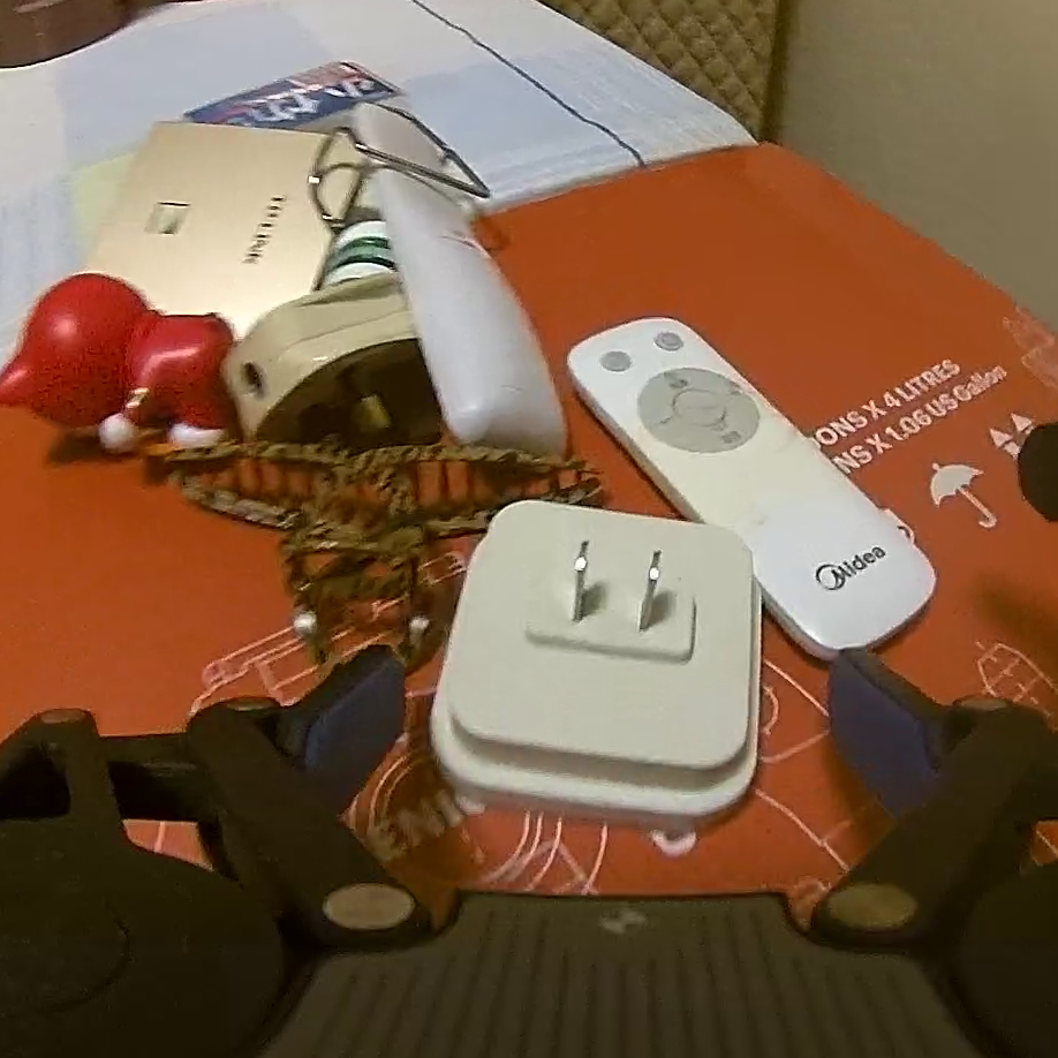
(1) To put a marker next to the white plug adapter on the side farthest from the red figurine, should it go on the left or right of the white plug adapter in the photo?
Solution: right
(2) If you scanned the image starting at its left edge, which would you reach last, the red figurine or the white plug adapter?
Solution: the white plug adapter
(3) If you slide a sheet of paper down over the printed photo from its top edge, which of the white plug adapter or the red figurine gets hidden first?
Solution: the red figurine
